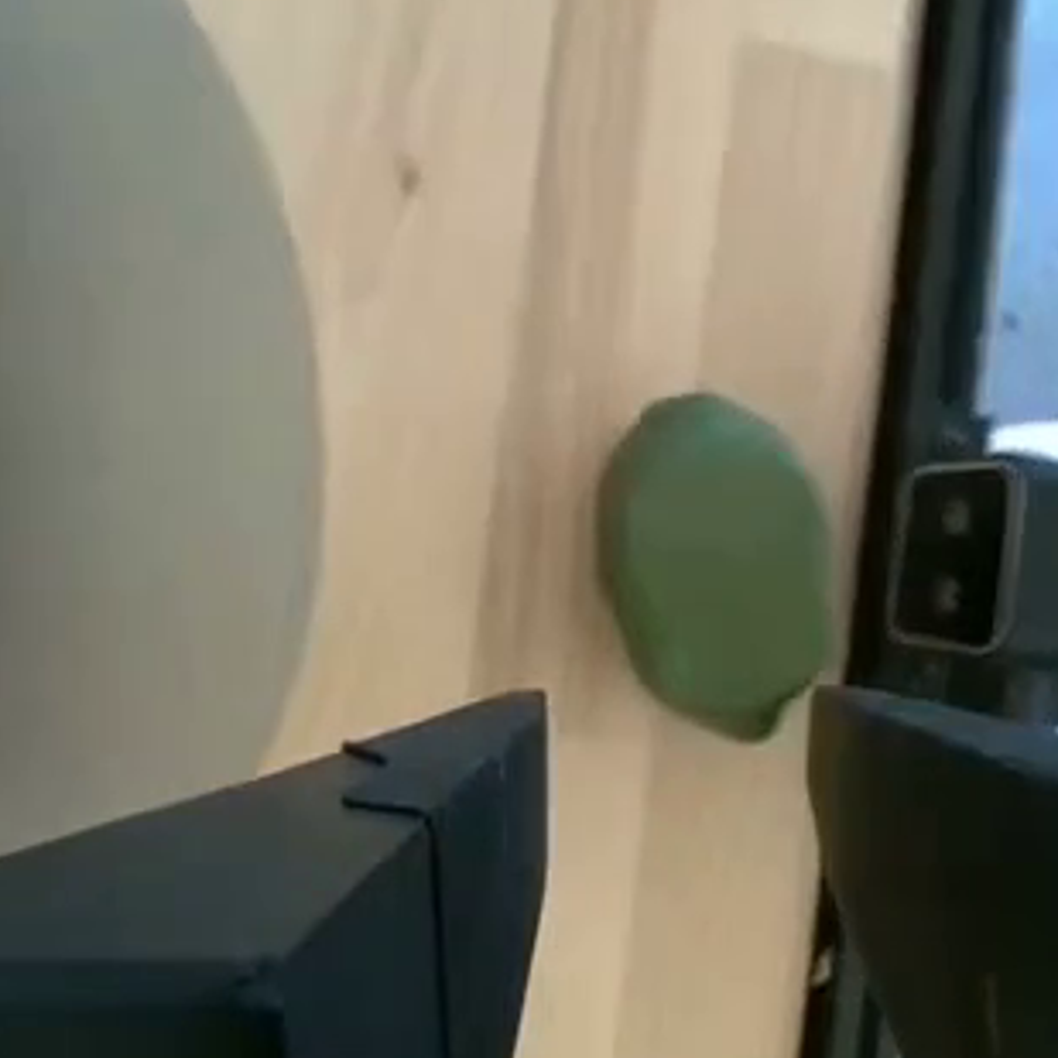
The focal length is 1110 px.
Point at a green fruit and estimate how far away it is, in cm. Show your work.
Pixel: (713, 535)
Edges: (715, 398), (715, 731)
Size in pixels = 731 - 398 = 333 px
True size ≈ 7.4 cm
Distance from the camera = focal length * true size / size in pixels = 1110 * 7.4 / 333 = 24.7 cm
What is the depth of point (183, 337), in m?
0.253
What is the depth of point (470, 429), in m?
0.273
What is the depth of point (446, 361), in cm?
27.2
